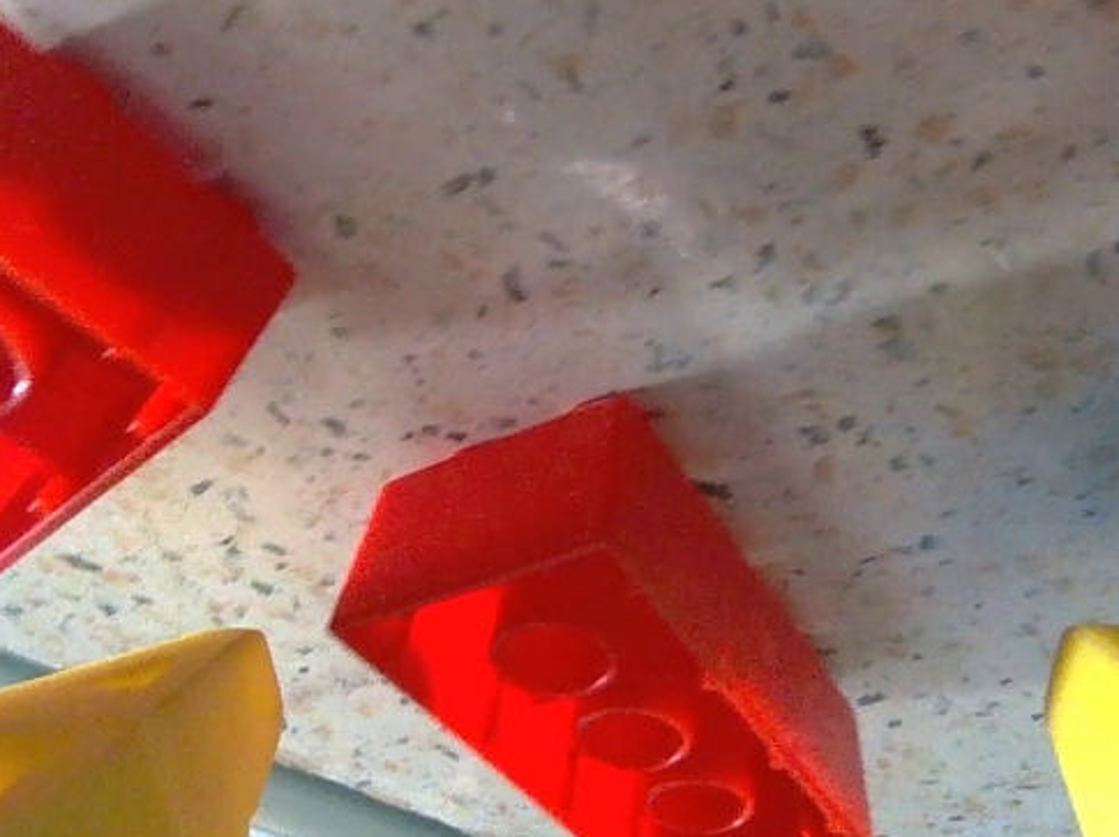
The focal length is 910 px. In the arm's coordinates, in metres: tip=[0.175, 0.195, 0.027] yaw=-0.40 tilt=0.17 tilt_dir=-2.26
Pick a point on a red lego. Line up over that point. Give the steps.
Red lego: at (547, 586)
Going straight down, the gripper lands at: (660, 672)
Gap right in the image ≈ -0.010 m
Gap up in the image ≈ 0.016 m
Image right, in the arm's axes = (cos(yaw), sin(yaw)) = (cos(-0.40), sin(-0.40)) = (0.921, -0.389)
Image up, in the arm's axes = (-sin(yaw), cos(yaw)) = (0.389, 0.921)
Move = gap right × image right + gap up × image up = -0.010 × (0.921, -0.389) + 0.016 × (0.389, 0.921) = (-0.003, 0.019) m
New position = tip + move = (0.175, 0.195) + (-0.003, 0.019) = (0.172, 0.214) m
Length of the move = √((-0.003)² + 0.019²) = 0.019 m
Already lined up (within 0.02 m)? 0.019 < 0.02, so yes
